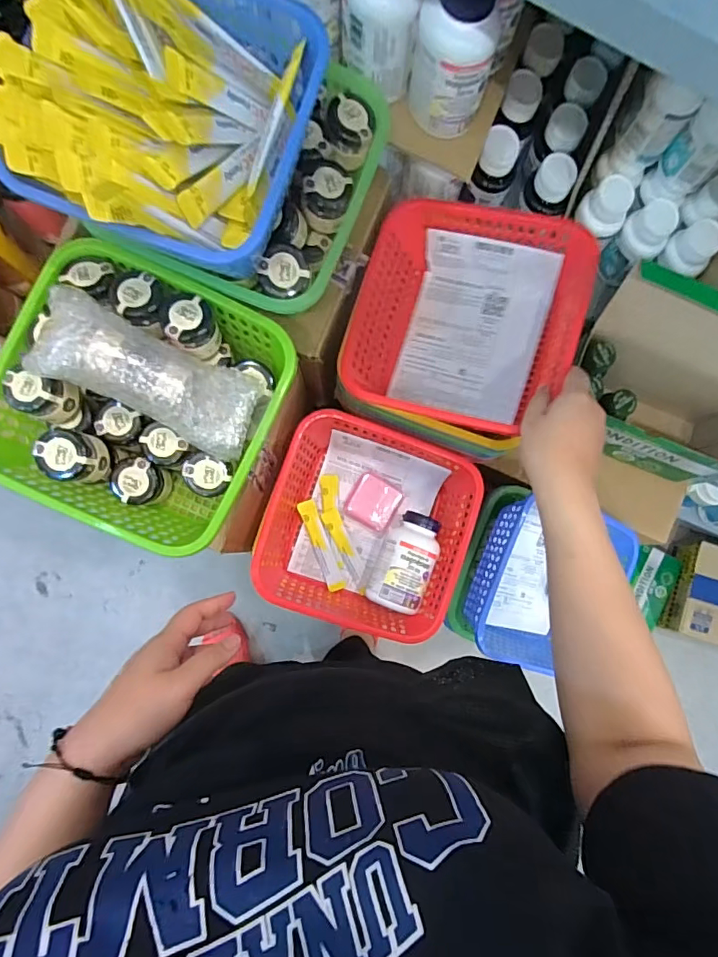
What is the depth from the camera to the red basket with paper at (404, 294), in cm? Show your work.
Edges: (360, 287), (579, 340)
Physical size across the view ≈ 24.1 cm
Apparent size = sqrt((579 - 360)^2 + (340 - 287)^2) = 225 px
Focal length ≈ 510 px
Depth = focal length * physical size / apparent size = 510 * 24.1 / 225 = 54.6 cm
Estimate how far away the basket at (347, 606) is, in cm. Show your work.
Edges: (413, 437), (340, 630)
Physical size across the view ≈ 24.4 cm
Apparent size = sqrt((413 - 340)^2 + (630 - 437)^2) = 206 px
Depth = focal length * physical size / apparent size = 510 * 24.4 / 206 = 60.4 cm
